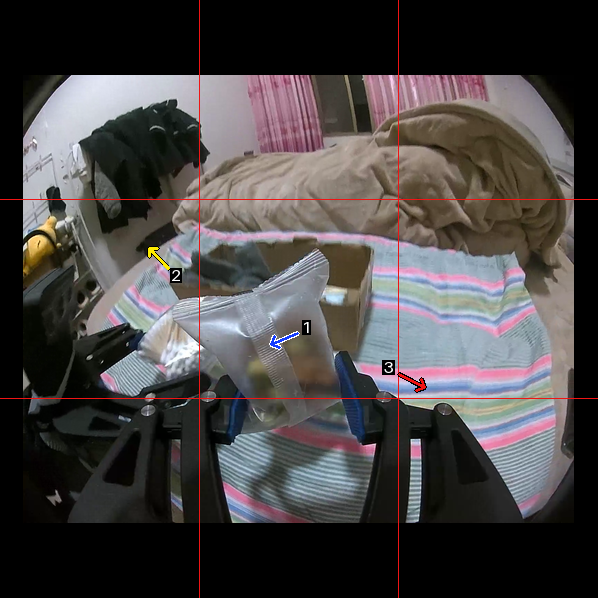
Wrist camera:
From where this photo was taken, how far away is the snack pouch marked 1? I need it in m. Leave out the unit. 0.085
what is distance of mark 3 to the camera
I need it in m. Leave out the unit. 0.164
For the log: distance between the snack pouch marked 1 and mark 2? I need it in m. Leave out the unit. 1.839
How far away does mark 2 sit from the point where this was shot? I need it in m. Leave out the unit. 1.407
